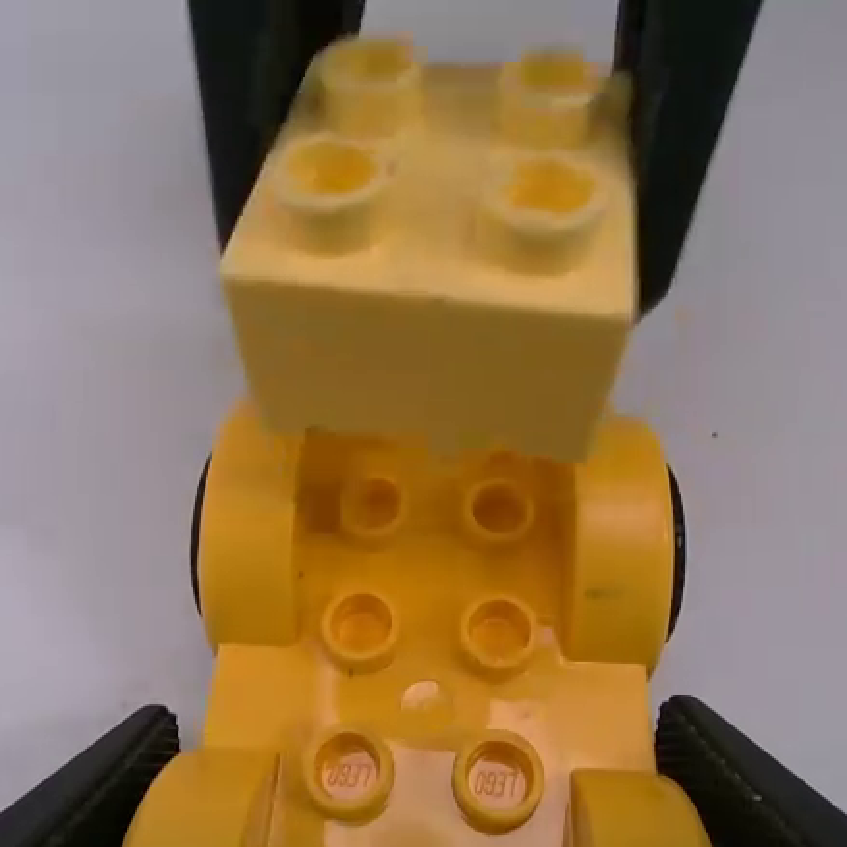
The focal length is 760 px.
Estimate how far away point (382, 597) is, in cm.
8.9
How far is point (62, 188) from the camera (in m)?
0.166
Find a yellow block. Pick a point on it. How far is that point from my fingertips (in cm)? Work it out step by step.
Where the fingertips would meet: at (417, 743), depth ≈ 9.5 cm
Yellow block: at (429, 255), depth ≈ 6.0 cm
Forward = object depth - fingertip depth = 6.0 - 9.5 = -3.5 cm
Right of the fingertips ≈ 0.1 cm
Down from the fingertips ≈ -5.1 cm
Total distance = √(forward² + right² + down²) = √((-3.5)² + 0.1² + (-5.1)²) = 6.2 cm
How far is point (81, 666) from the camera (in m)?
0.109
